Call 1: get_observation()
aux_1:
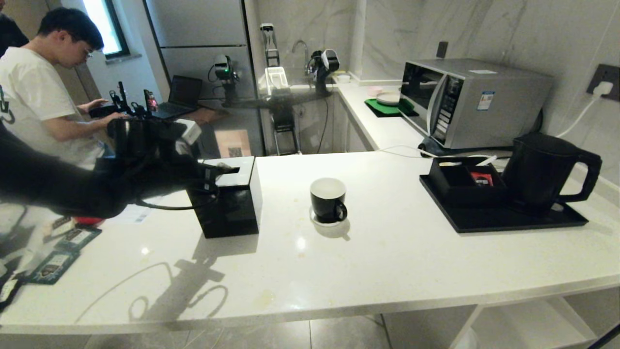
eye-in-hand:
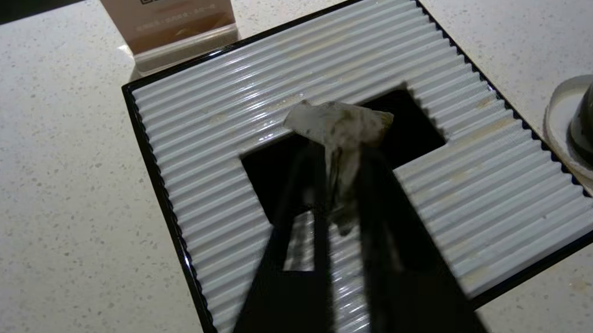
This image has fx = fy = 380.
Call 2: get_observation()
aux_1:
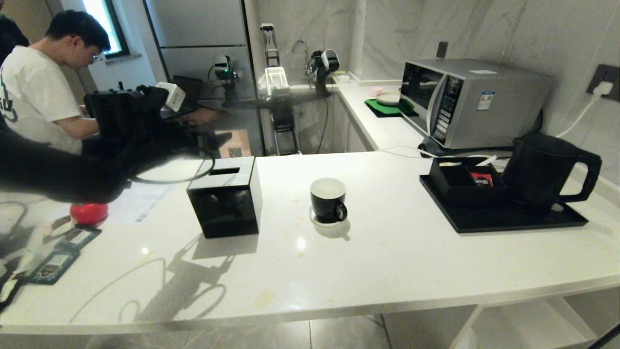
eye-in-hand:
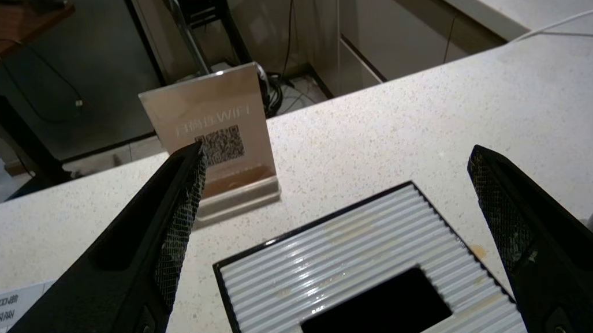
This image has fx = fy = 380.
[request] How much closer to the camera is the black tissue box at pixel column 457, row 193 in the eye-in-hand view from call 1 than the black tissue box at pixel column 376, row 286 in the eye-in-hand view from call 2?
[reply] 6.7 cm
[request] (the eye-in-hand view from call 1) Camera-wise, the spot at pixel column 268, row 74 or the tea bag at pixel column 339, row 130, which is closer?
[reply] the tea bag at pixel column 339, row 130
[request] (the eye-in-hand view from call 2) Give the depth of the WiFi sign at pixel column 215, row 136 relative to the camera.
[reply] around 37.1 cm
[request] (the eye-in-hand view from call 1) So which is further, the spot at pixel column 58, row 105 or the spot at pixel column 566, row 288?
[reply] the spot at pixel column 58, row 105
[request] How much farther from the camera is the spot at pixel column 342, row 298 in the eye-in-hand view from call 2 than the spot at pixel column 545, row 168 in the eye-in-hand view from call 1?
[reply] 6.1 cm
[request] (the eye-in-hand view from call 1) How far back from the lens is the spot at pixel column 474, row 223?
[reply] around 11.9 cm
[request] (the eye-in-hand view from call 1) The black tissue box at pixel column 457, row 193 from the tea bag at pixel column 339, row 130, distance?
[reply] around 4.9 cm
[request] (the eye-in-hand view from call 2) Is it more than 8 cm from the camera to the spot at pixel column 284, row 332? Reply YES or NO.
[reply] YES
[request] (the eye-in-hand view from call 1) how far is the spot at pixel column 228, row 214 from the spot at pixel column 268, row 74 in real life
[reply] around 6.0 cm
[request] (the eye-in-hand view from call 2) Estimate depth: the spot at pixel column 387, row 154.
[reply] around 45.6 cm
